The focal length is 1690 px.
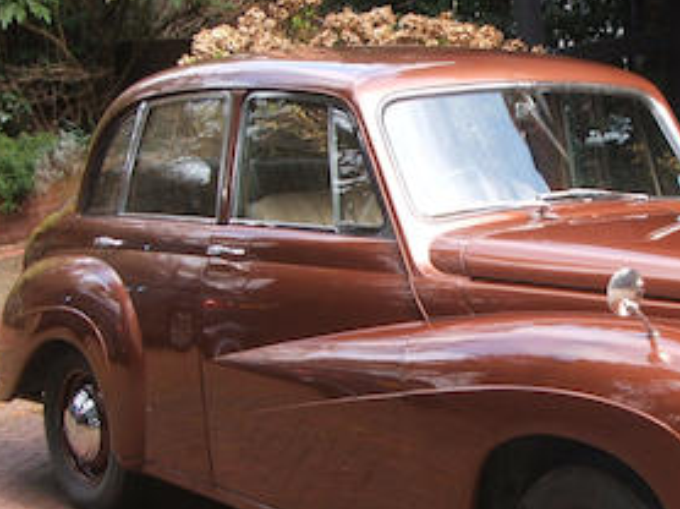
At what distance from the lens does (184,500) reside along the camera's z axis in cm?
738

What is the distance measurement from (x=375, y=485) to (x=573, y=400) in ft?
3.39

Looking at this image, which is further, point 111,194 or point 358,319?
point 111,194

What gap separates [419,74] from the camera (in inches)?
228

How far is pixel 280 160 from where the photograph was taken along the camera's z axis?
601 cm

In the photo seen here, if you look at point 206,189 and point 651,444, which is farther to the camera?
point 206,189

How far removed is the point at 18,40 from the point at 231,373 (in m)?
11.1

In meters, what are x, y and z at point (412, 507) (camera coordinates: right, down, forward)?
(0.22, 0.78, 5.18)

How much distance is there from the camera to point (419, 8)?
11.6 meters

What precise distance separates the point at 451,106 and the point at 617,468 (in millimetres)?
1665

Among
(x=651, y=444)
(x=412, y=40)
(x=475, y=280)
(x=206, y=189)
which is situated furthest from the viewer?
(x=412, y=40)

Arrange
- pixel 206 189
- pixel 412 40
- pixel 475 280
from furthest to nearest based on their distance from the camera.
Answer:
pixel 412 40 → pixel 206 189 → pixel 475 280

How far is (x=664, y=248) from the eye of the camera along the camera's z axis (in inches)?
201

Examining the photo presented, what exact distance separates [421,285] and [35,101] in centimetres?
1163

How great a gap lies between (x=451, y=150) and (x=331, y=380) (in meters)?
0.87

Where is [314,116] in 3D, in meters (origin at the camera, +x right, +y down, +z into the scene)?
(-0.09, -0.47, 5.84)

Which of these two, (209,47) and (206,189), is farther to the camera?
(209,47)

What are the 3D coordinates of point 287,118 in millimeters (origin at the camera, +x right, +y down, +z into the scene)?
(-181, -474, 5989)

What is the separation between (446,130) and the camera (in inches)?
223

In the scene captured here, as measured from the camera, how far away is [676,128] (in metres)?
6.12

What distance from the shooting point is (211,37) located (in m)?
10.7

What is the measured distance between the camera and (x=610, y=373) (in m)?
4.45

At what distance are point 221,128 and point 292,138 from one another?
447mm
